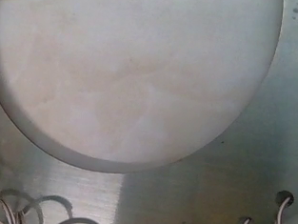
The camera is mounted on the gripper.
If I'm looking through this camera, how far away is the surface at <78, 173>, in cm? Approx. 11.1 cm
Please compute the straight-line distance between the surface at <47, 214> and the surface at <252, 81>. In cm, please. Approx. 7.1 cm
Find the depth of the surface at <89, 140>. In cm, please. Approx. 11.1 cm
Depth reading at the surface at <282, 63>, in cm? Approx. 10.2 cm
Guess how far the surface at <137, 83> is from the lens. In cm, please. Approx. 10.9 cm
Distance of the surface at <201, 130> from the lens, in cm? Approx. 10.5 cm
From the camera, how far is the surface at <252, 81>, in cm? Approx. 10.3 cm
